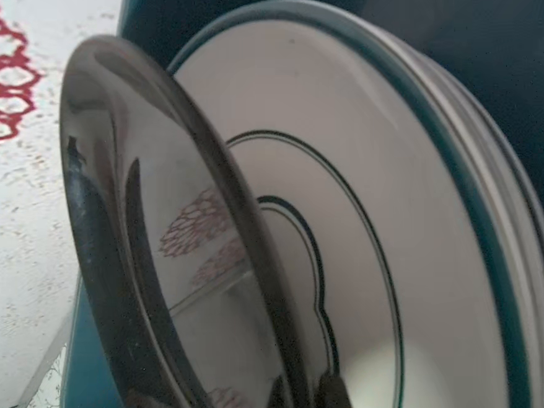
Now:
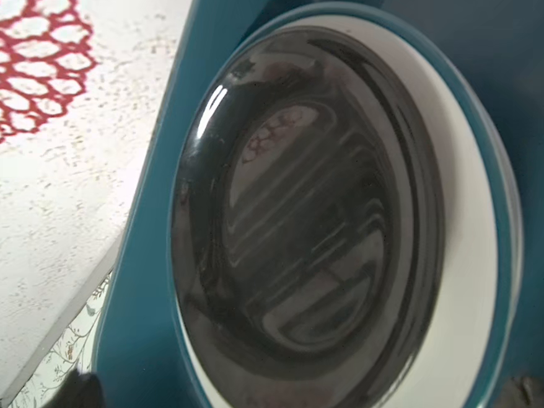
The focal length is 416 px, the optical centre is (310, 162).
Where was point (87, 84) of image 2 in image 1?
[35, 99]
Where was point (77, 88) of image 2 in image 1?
[24, 105]
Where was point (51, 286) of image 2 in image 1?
[44, 303]
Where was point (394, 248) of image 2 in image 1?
moved
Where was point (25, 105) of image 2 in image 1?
out of view
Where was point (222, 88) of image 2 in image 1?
moved
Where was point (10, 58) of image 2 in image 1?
out of view
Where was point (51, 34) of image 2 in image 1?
out of view
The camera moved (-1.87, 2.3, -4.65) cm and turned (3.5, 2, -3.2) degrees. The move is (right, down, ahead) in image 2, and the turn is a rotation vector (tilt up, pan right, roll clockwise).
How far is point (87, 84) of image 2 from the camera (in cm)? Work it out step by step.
In image 1: (35, 99)
Lens distortion: small
With the camera's turn undone = (35, 99) rotated by (-3.5, -2, 3.2) degrees = (19, 108)
Parallax in x = 19 - 87 = -68 px
Pixels from centre = 19 - 310 = -291 px
Depth = (focal length · move right - pixels from centre · move ahead) / parallax = (416 · (-1.87) - (-291) · (-4.65)) / (-68) = (-777.92 - 1353.15) / (-68) = -2131.07 / (-68) = 31.3 cm
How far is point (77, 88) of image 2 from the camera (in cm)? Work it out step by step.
In image 1: (24, 105)
Lens distortion: small
With the camera's turn undone = (24, 105) rotated by (-3.5, -2, 3.2) degrees = (7, 113)
Parallax in x = 7 - 77 = -70 px
Pixels from centre = 7 - 310 = -303 px
Depth = (focal length · move right - pixels from centre · move ahead) / parallax = (416 · (-1.87) - (-303) · (-4.65)) / (-70) = (-777.92 - 1408.95) / (-70) = -2186.87 / (-70) = 31.2 cm
